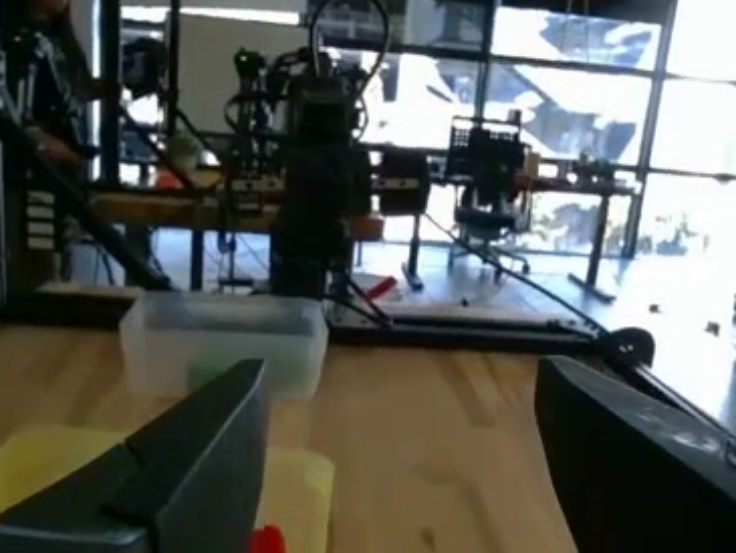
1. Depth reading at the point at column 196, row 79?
4.03 m or so.
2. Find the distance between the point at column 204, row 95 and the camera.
Depth: 4.00 m.
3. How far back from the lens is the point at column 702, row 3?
4.49 m, roughly.
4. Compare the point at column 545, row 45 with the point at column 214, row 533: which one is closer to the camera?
It's the point at column 214, row 533.
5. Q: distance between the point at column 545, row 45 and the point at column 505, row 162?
Around 1.01 m, point to point.
